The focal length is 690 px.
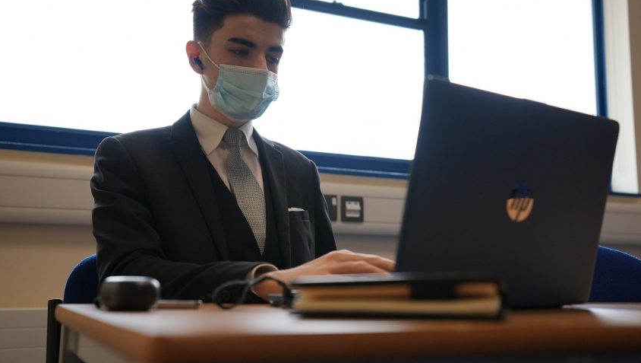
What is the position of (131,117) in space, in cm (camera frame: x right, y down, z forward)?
(-69, -23, 254)

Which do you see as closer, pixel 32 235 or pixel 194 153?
pixel 194 153

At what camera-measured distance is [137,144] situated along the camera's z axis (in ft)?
5.68

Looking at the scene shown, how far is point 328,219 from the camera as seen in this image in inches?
79.2

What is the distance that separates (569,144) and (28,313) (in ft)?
5.78

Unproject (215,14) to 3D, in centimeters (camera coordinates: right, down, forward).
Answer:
(-29, -46, 193)

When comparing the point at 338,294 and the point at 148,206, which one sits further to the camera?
the point at 148,206

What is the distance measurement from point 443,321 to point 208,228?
1072 millimetres

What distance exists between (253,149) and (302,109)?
942mm

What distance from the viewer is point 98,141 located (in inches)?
95.8

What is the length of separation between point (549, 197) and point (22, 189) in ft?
5.67

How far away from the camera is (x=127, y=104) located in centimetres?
254

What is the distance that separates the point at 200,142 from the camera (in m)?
1.85

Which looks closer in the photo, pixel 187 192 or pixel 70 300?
pixel 70 300

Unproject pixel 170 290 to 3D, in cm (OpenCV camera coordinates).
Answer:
(-29, 21, 134)

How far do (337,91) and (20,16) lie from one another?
4.09 feet

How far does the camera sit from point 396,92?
3062mm

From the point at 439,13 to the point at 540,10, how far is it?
2.17ft

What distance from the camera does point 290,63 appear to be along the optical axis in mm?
2861

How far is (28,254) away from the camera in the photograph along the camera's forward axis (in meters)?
2.21

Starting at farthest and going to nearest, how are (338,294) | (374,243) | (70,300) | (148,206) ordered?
1. (374,243)
2. (148,206)
3. (70,300)
4. (338,294)

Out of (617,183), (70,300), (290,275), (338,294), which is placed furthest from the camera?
(617,183)

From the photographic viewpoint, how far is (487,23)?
132 inches
